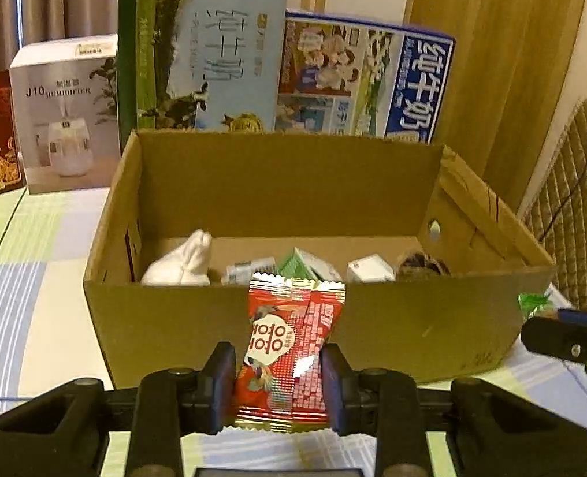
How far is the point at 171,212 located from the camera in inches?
17.53

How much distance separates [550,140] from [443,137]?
364mm

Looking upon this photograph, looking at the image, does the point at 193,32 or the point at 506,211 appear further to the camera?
the point at 193,32

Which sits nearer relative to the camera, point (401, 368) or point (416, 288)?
point (416, 288)

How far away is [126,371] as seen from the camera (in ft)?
0.891

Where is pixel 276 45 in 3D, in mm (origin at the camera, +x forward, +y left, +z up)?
(504, 20, 242)

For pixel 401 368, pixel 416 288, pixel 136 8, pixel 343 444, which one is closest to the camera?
pixel 416 288

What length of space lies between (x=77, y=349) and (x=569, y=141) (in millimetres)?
999

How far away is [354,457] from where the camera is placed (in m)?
0.290

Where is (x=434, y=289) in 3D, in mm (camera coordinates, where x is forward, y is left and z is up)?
(270, -92, -32)

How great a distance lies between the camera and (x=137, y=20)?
16.65 inches

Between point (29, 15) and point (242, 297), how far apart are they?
4.314ft

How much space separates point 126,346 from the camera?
0.836 ft

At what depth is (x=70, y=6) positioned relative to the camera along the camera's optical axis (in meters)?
1.094

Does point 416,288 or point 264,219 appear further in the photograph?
point 264,219

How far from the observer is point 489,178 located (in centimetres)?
96.2

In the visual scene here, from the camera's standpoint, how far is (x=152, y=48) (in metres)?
0.451

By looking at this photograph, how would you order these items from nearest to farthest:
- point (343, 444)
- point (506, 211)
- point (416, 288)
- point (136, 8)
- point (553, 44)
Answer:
point (416, 288) → point (343, 444) → point (506, 211) → point (136, 8) → point (553, 44)

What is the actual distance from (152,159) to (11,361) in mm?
235

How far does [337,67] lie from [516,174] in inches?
25.81

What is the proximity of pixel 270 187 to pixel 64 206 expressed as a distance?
0.272 metres

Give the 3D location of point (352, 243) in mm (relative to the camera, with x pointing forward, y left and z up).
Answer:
(503, -69, -6)

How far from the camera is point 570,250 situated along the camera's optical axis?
836mm
